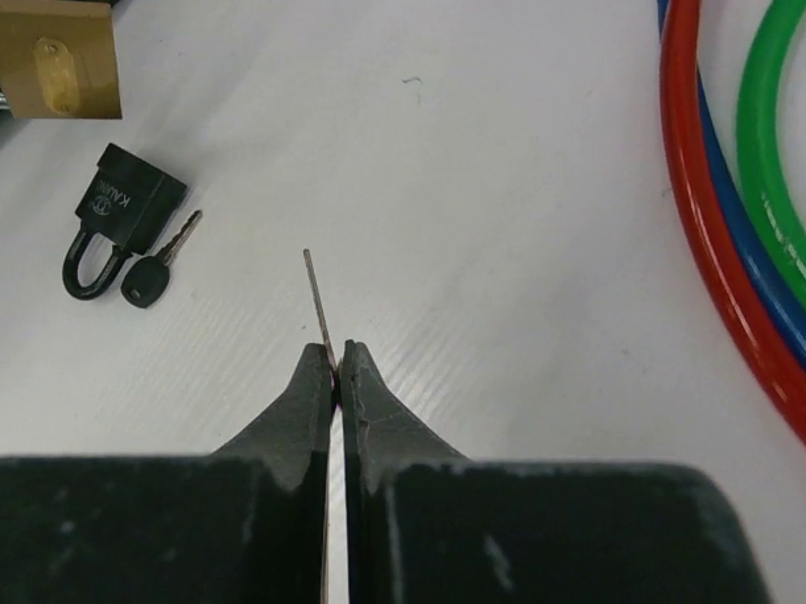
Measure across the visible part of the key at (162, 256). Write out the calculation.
True size ≈ 6.0 cm
Opposite edges: (131, 304), (191, 214)
Apparent size = √((191 - 131)² + (304 - 214)²) = 108 px
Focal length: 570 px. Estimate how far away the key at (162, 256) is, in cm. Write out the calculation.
Distance from the camera = focal length · true size / apparent size = 570 · 6.0 / 108 = 31.7 cm
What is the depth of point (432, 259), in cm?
25.4
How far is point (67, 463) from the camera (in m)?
0.034
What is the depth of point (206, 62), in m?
0.354
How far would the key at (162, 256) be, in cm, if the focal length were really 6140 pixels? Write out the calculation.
Distance from the camera = focal length · true size / apparent size = 6140 · 6.0 / 108 = 341.1 cm
